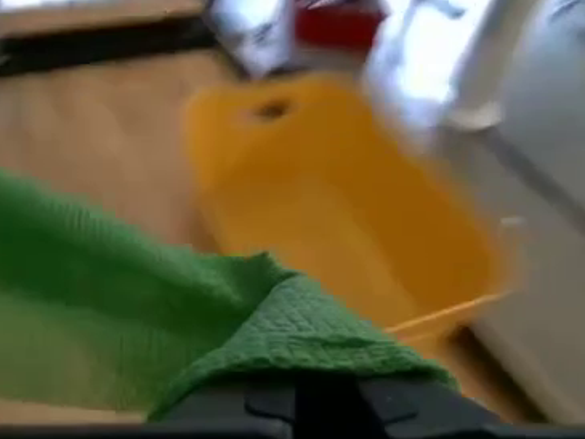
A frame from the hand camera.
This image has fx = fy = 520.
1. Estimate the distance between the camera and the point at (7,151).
The point at (7,151) sits about 1.8 ft away.
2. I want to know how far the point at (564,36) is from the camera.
Looks like 11.0 ft.
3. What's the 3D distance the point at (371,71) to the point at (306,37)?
It's about 1.2 ft.
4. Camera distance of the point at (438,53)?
Somewhere near 9.3 ft.
